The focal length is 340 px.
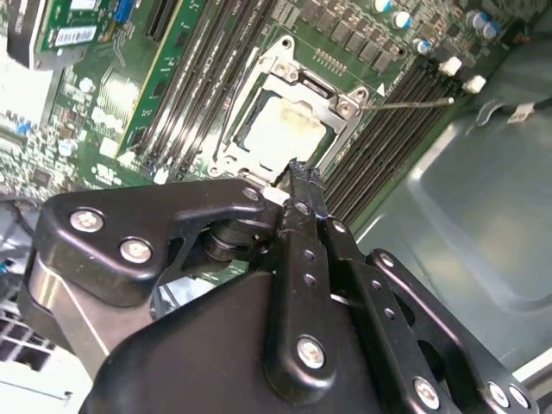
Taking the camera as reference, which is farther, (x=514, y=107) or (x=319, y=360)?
(x=514, y=107)

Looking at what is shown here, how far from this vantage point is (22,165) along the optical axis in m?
0.233

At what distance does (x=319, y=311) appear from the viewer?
2.90 inches

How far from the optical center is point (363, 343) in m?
0.079

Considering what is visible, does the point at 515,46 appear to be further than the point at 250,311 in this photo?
Yes

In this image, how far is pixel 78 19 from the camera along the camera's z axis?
0.147 meters

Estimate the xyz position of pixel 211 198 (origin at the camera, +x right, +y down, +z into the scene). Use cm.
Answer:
(-1.8, -0.2, 10.1)

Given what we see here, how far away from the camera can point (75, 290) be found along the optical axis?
6.6 centimetres

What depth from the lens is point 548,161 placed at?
15.9cm

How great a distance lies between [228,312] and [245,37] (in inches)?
6.82

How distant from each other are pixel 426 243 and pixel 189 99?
167 millimetres

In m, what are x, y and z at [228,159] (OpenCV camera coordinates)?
(-0.030, -0.030, 0.228)

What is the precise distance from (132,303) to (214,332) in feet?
0.059

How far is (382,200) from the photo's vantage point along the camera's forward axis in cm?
25.4

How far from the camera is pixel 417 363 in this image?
0.071m

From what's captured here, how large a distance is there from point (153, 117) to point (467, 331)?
7.74 inches

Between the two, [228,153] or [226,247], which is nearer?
[226,247]

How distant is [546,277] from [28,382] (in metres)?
0.302

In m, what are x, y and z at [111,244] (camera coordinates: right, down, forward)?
(-0.032, 0.008, 0.067)

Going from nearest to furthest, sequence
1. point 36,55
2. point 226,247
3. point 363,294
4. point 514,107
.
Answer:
point 363,294, point 226,247, point 36,55, point 514,107

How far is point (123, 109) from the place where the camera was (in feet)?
0.710

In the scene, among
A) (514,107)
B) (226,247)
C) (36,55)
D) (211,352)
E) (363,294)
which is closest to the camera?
(211,352)

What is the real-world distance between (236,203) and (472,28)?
0.617ft
